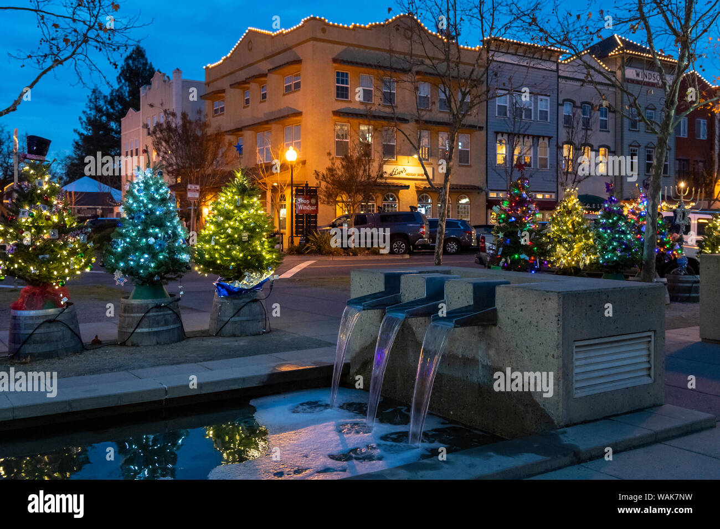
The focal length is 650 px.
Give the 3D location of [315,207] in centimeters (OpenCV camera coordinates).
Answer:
(-216, -277, 3156)

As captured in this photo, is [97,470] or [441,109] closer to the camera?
[97,470]

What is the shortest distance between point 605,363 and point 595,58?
10764mm

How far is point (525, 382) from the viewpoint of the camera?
5.59m

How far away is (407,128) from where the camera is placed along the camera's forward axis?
38.0 meters

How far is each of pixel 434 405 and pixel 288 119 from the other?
31.8m

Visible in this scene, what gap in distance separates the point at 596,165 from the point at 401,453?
143ft

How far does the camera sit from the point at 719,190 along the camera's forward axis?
4616cm

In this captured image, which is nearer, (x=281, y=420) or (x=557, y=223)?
(x=281, y=420)

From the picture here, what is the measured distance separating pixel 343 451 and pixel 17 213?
5.75m

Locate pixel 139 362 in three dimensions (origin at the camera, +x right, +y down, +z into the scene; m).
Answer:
(-2.76, 1.23, 8.16)

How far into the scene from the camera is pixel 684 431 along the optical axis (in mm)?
5332

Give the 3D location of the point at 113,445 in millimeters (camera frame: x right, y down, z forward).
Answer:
(-2234, 1637, 5910)

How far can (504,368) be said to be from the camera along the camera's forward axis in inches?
229

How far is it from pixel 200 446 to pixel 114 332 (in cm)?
488

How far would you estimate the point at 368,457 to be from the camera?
5.55 m

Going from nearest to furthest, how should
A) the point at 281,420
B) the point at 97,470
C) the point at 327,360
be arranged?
the point at 97,470, the point at 281,420, the point at 327,360

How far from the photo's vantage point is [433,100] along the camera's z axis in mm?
38875

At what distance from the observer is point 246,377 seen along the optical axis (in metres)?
7.30

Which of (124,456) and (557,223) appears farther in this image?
(557,223)

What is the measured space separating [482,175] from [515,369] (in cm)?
3727

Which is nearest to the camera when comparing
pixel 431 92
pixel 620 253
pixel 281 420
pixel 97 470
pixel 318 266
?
pixel 97 470

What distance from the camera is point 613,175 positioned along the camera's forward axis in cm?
4659
